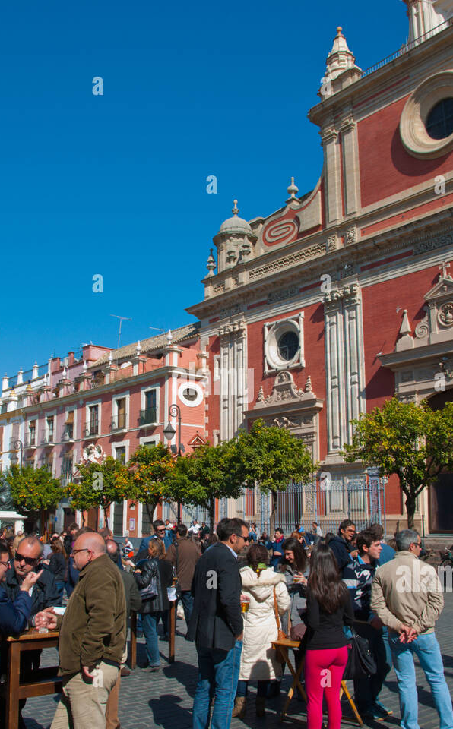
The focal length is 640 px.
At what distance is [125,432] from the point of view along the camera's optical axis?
34795 mm

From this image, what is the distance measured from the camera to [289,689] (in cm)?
701

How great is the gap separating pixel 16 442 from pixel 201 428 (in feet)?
60.3

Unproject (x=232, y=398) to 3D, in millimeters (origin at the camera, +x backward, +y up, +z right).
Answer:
(-30343, -1622, 266)

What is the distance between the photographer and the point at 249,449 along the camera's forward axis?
2362cm

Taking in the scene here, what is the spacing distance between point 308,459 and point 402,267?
7854mm

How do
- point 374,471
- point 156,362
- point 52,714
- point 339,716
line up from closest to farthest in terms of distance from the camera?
point 339,716
point 52,714
point 374,471
point 156,362

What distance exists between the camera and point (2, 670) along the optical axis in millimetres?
4250

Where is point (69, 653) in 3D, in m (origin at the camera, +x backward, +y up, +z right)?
(-3.82, -1.79, -0.97)

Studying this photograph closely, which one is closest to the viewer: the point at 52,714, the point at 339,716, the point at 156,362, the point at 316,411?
the point at 339,716

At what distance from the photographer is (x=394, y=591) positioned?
5.30 metres

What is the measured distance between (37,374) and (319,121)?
97.1ft

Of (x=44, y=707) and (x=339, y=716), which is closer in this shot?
(x=339, y=716)

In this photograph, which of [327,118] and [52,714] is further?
[327,118]

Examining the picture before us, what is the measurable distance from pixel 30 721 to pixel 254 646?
2.21 m

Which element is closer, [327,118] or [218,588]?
[218,588]

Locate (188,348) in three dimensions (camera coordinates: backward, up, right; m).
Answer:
(-34.35, 0.84, -2.01)

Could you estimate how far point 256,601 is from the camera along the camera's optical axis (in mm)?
5985

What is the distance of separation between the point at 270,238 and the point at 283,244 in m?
1.25

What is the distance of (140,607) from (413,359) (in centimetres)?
1680

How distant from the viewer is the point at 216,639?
4.84 m

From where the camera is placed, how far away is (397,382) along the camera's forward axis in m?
23.1

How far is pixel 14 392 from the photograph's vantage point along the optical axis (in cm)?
5034
